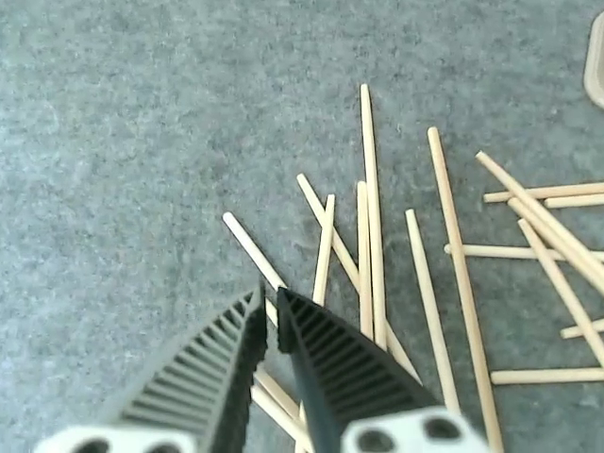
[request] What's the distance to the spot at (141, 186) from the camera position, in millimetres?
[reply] It's roughly 241 millimetres from the lens.
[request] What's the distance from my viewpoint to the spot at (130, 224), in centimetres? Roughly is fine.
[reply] 23 centimetres from the camera.
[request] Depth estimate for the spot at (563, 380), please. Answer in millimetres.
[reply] I'd estimate 200 millimetres.
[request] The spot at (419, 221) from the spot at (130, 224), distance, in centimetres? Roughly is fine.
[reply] Close to 16 centimetres.
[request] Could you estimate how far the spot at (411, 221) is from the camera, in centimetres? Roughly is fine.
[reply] The spot at (411, 221) sits about 22 centimetres away.
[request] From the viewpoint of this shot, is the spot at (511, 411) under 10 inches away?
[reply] yes
